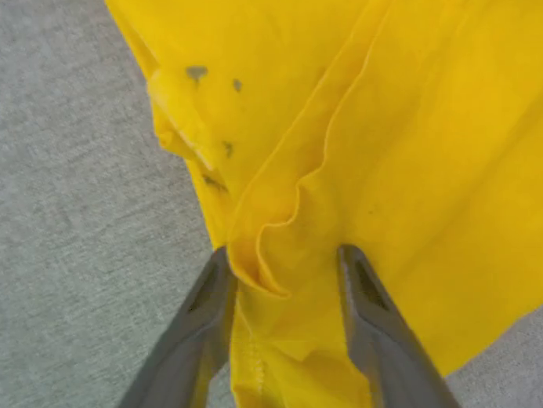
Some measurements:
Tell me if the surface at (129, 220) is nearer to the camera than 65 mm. Nope
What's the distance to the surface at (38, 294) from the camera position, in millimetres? 110 mm
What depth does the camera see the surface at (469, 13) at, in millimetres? 105 mm
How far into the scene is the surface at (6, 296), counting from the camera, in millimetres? 109 mm
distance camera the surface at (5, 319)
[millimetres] 109 mm
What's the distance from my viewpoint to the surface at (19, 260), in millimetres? 109 mm
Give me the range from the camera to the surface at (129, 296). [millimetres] 111 mm
